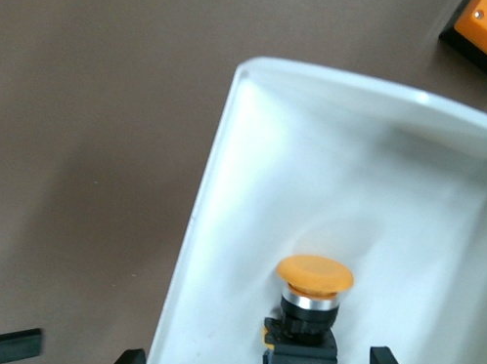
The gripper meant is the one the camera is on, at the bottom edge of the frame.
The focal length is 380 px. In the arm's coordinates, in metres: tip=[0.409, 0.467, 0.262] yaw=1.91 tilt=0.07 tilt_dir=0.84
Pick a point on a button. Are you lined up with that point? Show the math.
Button: pixel (306, 337)
Going straight down, the gripper lands at: (259, 310)
Gap right in the picture ≈ 0.024 m
Gap up in the picture ≈ -0.005 m
Picture right, in the arm's axes = (cos(yaw), sin(yaw)) = (cos(1.91), sin(1.91)) = (-0.333, 0.943)
Picture up, in the arm's axes = (-sin(yaw), cos(yaw)) = (-0.943, -0.333)
Move = gap right · picture right + gap up · picture up = 0.024 · (-0.333, 0.943) + (-0.005) · (-0.943, -0.333) = (-0.003, 0.024) m
Goal = tip + move = (0.409, 0.467) + (-0.003, 0.024) = (0.406, 0.491) m
Distance to move = √((-0.003)² + 0.024²) = 0.024 m
Lined up (within 0.02 m)? 0.024 ≥ 0.02, so no
